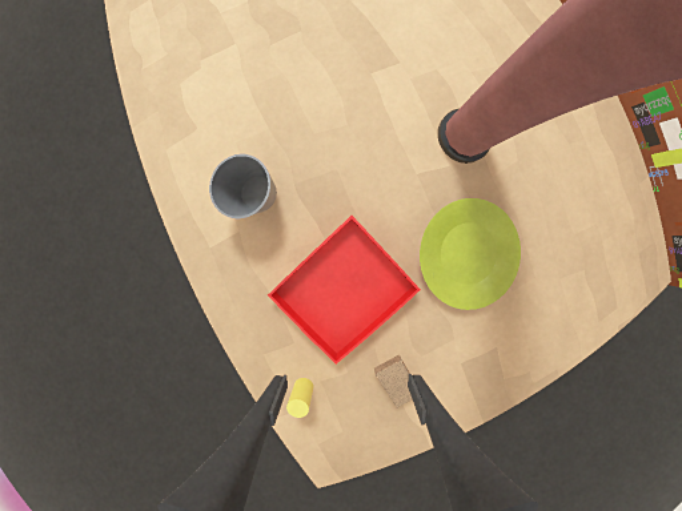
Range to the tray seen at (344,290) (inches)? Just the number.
19.4
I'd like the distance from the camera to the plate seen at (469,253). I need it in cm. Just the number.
48.2
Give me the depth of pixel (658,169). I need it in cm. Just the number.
42.3
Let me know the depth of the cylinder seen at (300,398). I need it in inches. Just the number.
17.3
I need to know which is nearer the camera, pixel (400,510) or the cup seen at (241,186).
cup seen at (241,186)
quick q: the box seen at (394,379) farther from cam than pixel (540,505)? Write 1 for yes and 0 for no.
0
